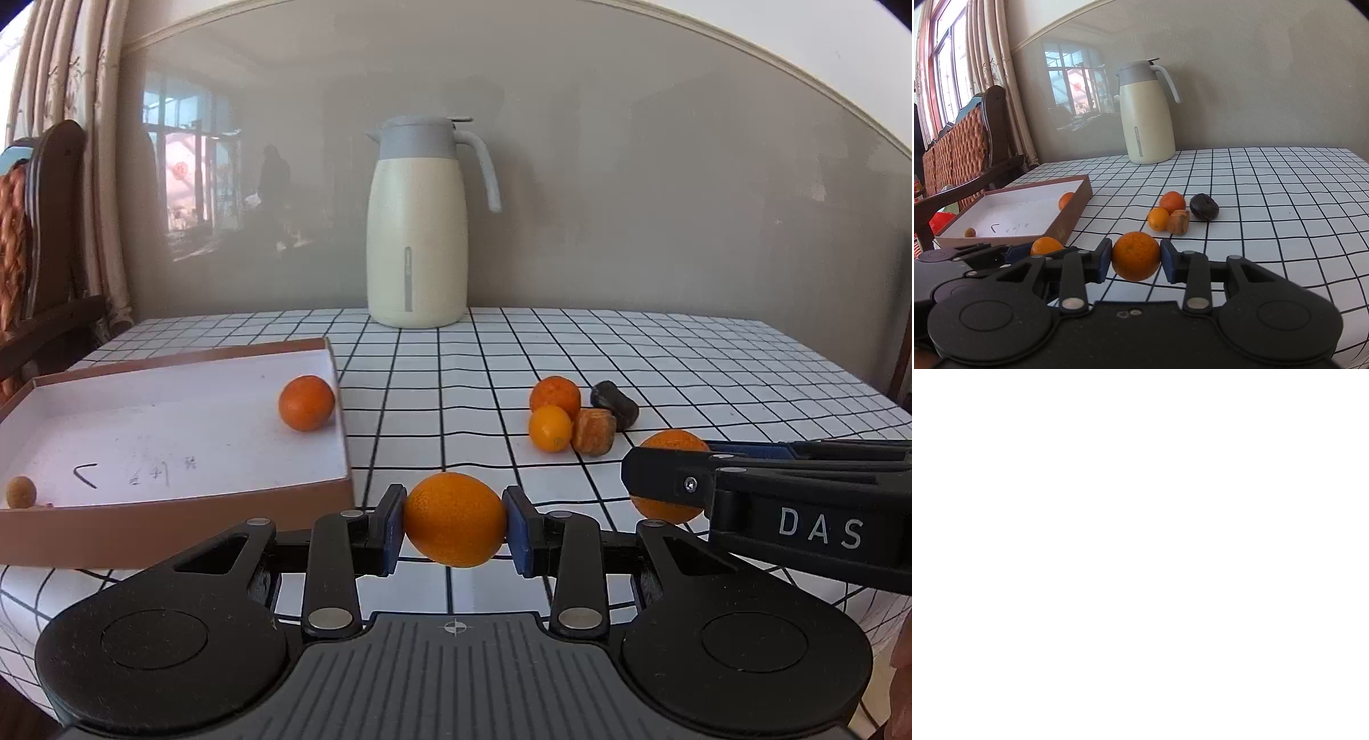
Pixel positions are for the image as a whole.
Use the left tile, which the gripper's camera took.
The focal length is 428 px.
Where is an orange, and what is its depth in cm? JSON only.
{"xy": [455, 519], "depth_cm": 12.6}
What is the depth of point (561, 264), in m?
0.635
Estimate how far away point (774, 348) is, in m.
0.524
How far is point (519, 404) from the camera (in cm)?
36.0
